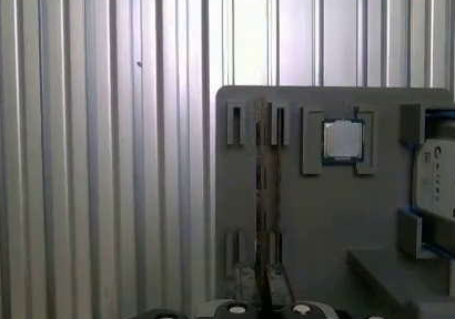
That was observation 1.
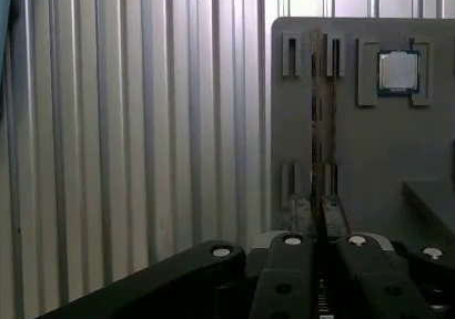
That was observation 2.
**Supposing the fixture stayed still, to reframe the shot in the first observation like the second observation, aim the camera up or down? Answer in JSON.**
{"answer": "down"}

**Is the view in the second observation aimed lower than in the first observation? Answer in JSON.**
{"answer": "yes"}

